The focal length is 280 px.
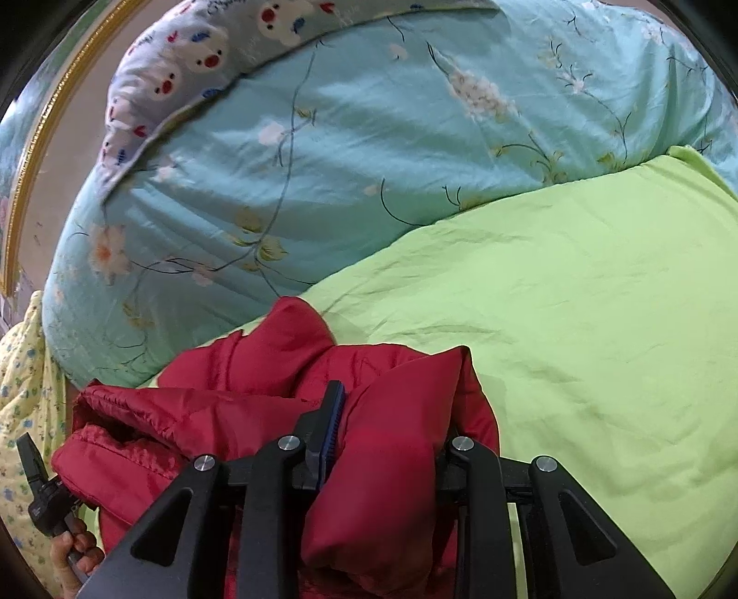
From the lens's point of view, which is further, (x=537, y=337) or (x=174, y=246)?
(x=174, y=246)

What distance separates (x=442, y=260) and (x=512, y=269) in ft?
0.244

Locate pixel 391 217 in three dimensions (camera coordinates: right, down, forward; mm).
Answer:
(20, -111, 308)

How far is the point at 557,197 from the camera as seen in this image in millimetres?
265

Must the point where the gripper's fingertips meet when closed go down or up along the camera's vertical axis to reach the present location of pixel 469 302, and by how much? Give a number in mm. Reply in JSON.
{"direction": "up", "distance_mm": 48}

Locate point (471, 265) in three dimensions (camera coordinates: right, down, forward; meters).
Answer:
(0.095, -0.048, 0.264)

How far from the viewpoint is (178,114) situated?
8.71 inches

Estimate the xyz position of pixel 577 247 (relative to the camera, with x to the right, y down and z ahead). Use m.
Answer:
(0.196, -0.065, 0.216)

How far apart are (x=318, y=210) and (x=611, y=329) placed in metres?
0.305

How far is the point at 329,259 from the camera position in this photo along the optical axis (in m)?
0.334

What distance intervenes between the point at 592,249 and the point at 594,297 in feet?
0.203

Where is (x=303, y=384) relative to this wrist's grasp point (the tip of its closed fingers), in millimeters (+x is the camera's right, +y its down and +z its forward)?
(-64, 25, 113)

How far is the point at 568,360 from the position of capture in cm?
16.7

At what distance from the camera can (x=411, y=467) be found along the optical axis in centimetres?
7.1

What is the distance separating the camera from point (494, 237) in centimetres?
26.9

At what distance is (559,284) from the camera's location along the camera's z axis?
0.205 m

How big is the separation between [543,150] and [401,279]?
0.252 m

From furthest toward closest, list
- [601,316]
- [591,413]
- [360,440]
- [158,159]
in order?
[158,159] > [601,316] > [591,413] > [360,440]

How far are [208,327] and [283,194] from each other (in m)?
0.237

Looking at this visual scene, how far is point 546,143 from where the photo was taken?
25.9cm

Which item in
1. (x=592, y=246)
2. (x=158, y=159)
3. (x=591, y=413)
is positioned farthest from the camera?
(x=158, y=159)

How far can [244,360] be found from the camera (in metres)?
0.260

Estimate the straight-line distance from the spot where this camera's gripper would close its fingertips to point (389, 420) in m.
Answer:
0.045

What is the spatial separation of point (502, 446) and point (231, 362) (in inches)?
10.37

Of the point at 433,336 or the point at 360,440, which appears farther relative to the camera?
the point at 433,336

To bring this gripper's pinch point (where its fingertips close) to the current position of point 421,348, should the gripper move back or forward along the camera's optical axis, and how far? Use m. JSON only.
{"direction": "forward", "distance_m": 0.110}

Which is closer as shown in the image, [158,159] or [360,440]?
[360,440]
